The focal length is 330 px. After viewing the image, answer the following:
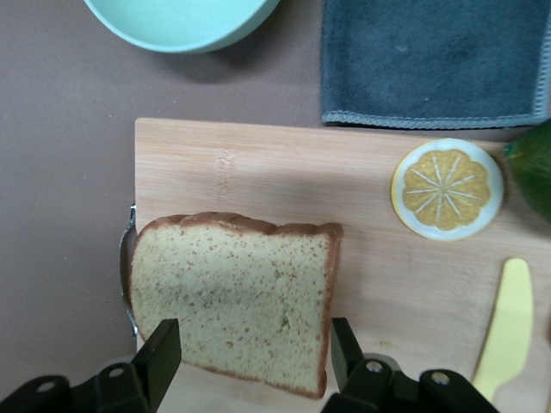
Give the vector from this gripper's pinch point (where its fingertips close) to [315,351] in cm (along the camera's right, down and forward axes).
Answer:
(3.5, 3.2, 4.8)

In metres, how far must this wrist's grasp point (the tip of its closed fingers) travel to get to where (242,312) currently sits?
0.058

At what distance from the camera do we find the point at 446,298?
0.201 meters

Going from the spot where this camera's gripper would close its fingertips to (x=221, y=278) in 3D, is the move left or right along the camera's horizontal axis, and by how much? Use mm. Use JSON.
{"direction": "left", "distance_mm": 26}

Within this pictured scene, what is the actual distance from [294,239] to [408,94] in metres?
0.109

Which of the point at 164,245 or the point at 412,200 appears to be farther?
the point at 164,245

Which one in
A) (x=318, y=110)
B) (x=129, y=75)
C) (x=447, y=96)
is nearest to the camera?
(x=447, y=96)

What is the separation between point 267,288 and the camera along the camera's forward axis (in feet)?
0.696

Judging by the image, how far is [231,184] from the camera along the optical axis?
224 millimetres

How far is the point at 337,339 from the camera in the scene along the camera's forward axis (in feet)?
0.436

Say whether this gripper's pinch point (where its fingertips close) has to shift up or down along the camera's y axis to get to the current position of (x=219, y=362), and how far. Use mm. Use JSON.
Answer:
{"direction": "down", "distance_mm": 48}

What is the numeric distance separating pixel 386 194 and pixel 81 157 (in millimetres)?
231

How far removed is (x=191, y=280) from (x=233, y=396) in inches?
4.13

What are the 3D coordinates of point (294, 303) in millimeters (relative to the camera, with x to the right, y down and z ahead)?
(10, 60, 209)

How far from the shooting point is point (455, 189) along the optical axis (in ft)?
0.615

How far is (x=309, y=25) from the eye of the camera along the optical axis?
0.672 ft

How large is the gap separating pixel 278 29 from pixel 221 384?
0.257m

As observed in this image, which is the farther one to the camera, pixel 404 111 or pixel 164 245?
pixel 164 245

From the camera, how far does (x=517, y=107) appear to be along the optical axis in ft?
0.598

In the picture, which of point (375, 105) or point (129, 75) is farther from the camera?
point (129, 75)

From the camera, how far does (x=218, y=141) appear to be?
22.0cm

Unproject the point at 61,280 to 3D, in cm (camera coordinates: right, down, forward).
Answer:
(-18.7, 6.3, 28.6)

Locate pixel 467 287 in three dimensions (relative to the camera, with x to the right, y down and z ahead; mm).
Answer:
(114, 48, 197)

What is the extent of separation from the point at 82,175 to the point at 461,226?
27.4 cm

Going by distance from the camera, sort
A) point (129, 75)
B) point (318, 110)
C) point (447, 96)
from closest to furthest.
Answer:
point (447, 96), point (318, 110), point (129, 75)

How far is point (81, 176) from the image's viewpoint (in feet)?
0.866

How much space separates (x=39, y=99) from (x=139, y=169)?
11.0 cm
